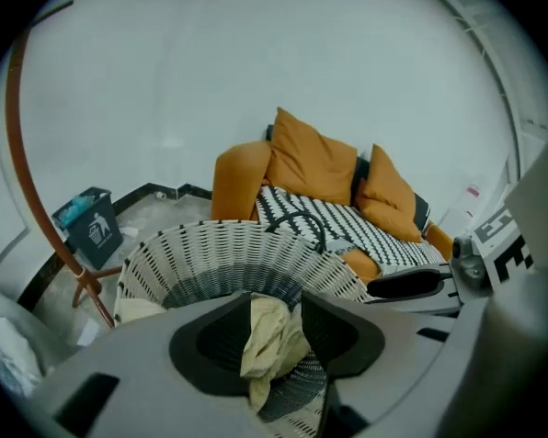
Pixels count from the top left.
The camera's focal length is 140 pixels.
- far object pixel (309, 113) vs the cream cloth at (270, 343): Pixel (309, 113).
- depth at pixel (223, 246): 29.6 cm.
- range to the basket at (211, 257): 29.5 cm.
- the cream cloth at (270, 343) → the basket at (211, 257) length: 21.8 cm.
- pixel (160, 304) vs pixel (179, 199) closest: Pixel (160, 304).
